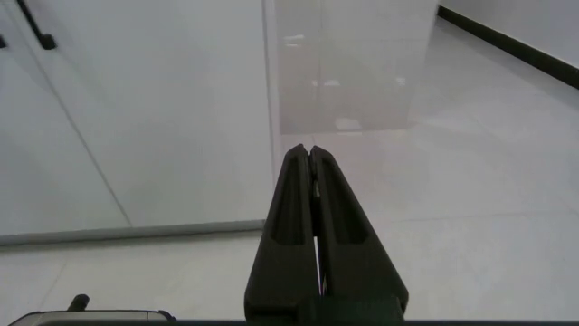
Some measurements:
Q1. Is the spot at (498, 222) farther from the camera than the spot at (25, 199)? Format: JSON
A1. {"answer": true}

Q2. Is the spot at (509, 273) nearer the camera than the spot at (194, 157), or is it the reverse? Format: JSON
A2. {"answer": "spot at (194, 157)"}

Q3. depth from camera for the spot at (503, 68)
I need it in inches. Format: JSON
A3. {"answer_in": 62.0}

Q4. the spot at (61, 145) vs the spot at (571, 40), which is further away
Format: JSON
A4. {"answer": "spot at (571, 40)"}

Q5. Between the spot at (194, 157) and the spot at (25, 199), how far is it, in inches? Format: JSON
A5. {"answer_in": 17.3}

